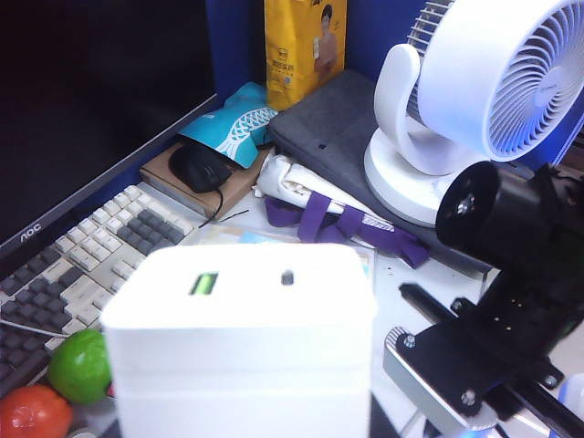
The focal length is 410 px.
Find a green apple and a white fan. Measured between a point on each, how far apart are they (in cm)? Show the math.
Green apple: pixel (79, 374), depth ≈ 43.8 cm
White fan: pixel (485, 77), depth ≈ 42.9 cm
Offset across the image ≈ 52.5 cm
Depth offset = 43.8 - 42.9 = 0.9 cm
Straight-line distance = √(offset across the image² + depth offset²) = √(52.5² + 0.9²) = 52.5 cm
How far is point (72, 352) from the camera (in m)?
0.447
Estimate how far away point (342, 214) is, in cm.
62.9
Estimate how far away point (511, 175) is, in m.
0.260
